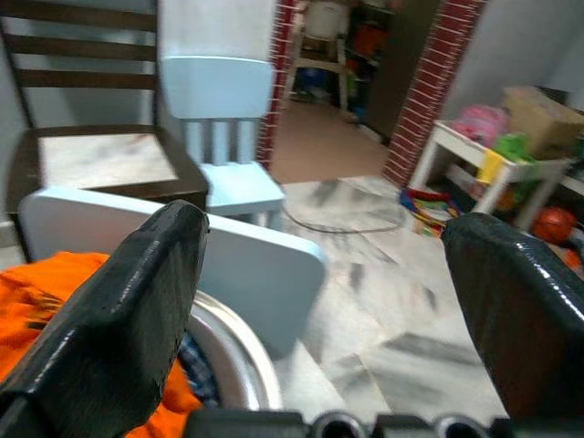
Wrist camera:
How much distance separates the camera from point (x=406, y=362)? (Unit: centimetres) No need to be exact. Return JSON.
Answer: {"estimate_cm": 110}
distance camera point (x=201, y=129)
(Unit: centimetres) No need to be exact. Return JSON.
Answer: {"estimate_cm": 123}
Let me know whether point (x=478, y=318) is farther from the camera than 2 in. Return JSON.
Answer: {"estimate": true}
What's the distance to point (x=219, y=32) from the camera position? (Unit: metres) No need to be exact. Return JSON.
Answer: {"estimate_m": 1.14}
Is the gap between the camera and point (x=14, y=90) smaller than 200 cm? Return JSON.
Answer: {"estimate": true}
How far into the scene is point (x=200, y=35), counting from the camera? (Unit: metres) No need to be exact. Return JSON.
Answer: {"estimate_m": 1.12}
